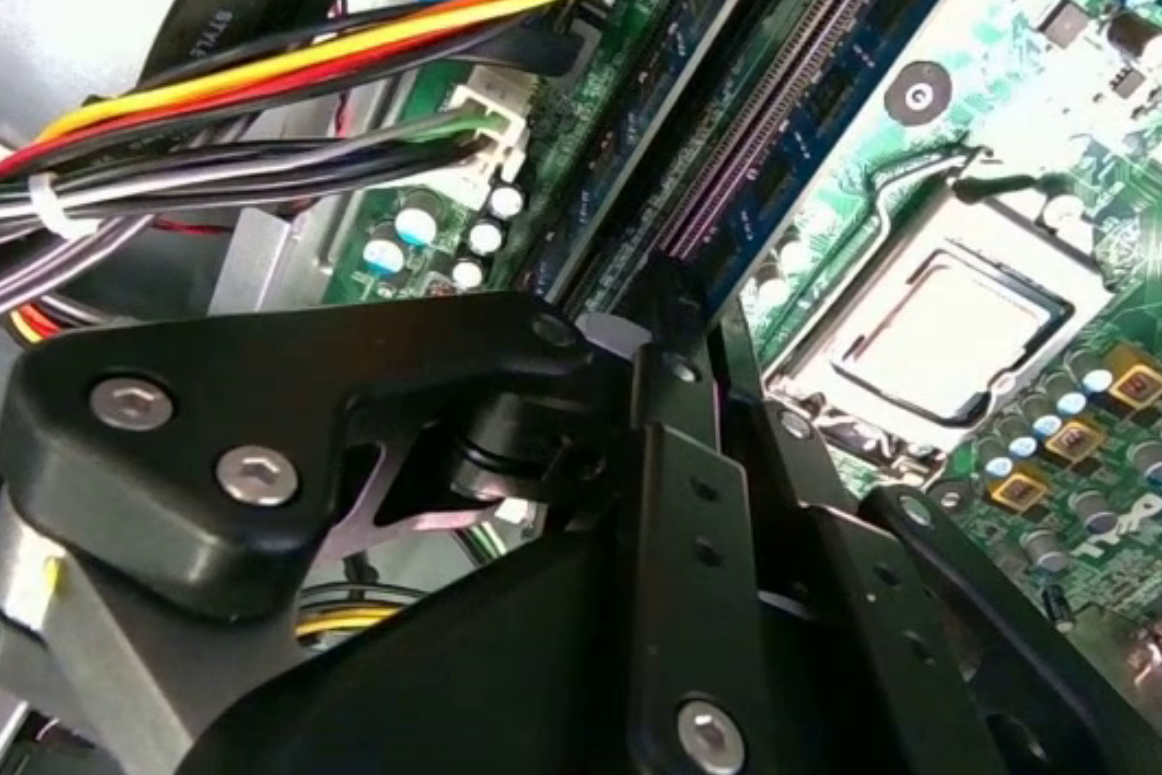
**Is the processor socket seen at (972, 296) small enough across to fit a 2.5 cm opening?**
No

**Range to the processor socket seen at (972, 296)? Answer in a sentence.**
The depth of the processor socket seen at (972, 296) is 17.6 cm.

